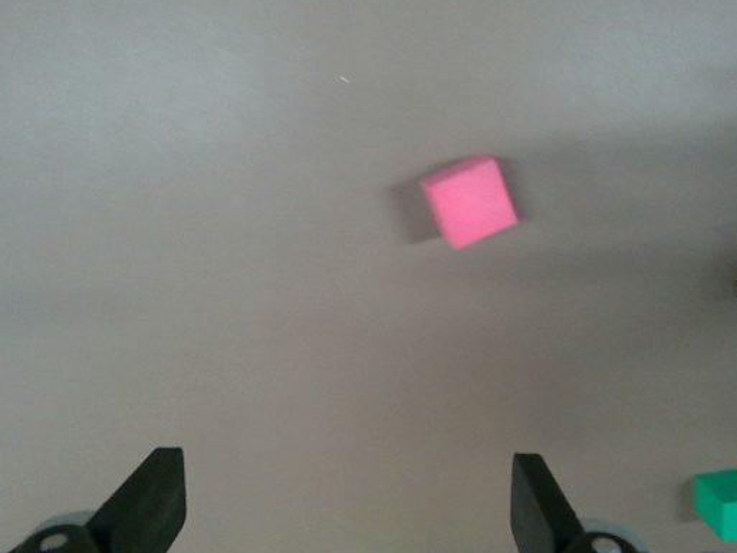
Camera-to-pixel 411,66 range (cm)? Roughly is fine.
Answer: 50
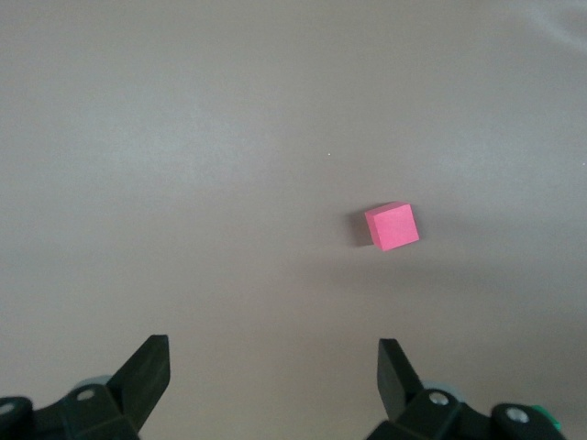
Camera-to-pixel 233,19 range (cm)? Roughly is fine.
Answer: 56
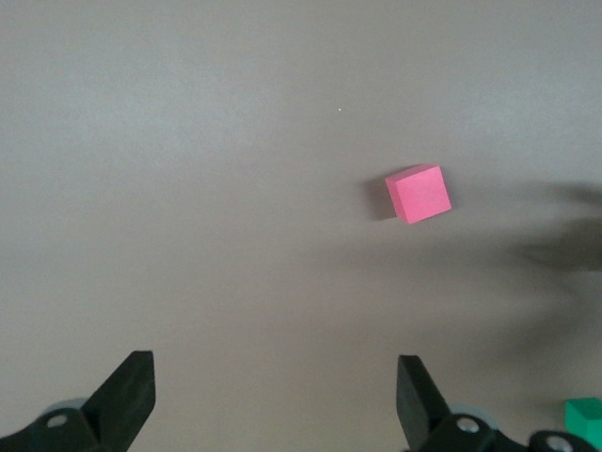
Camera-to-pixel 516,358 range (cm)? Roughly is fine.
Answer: 64
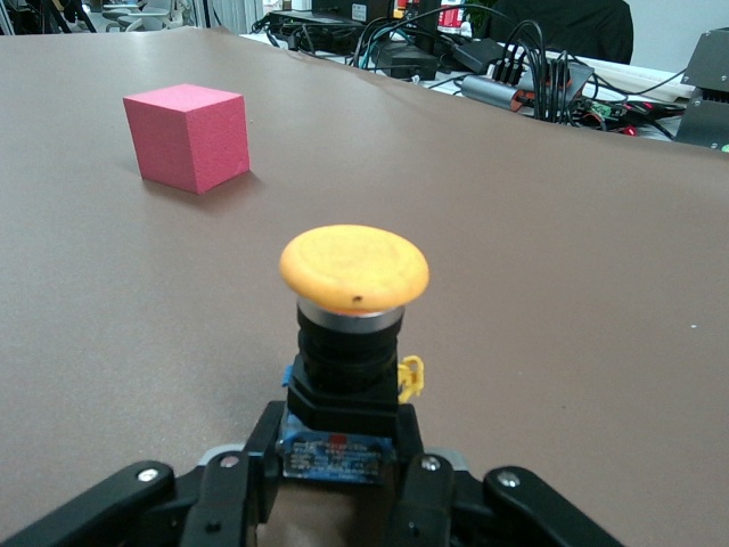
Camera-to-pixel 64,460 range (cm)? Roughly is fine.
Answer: 15
